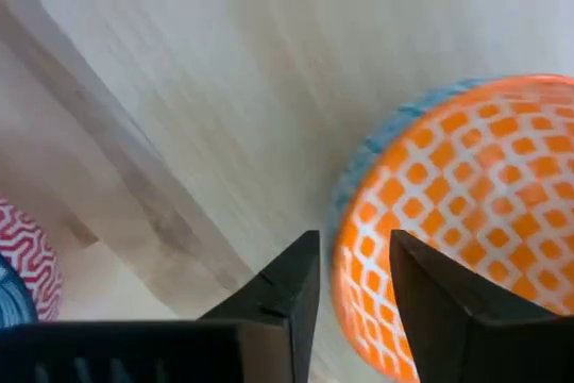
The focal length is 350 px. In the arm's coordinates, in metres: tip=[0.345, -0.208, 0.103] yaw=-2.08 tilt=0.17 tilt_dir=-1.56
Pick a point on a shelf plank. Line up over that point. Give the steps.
Shelf plank: pixel (236, 96)
Going straight down, the gripper lands at: (333, 195)
Offset right in the image ≈ -0.042 m
Offset up in the image ≈ 0.046 m
Image right, in the arm's axes = (cos(yaw), sin(yaw)) = (cos(-2.08), sin(-2.08)) = (-0.487, -0.873)
Image up, in the arm's axes = (-sin(yaw), cos(yaw)) = (0.873, -0.487)
Move = offset right × image right + offset up × image up = -0.042 × (-0.487, -0.873) + 0.046 × (0.873, -0.487) = (0.061, 0.014) m
Target = tip + move = (0.345, -0.208) + (0.061, 0.014) = (0.406, -0.194) m
Distance to move = √(0.061² + 0.014²) = 0.063 m
Lined up to begin with (within 0.02 m)? 0.063 ≥ 0.02, so no
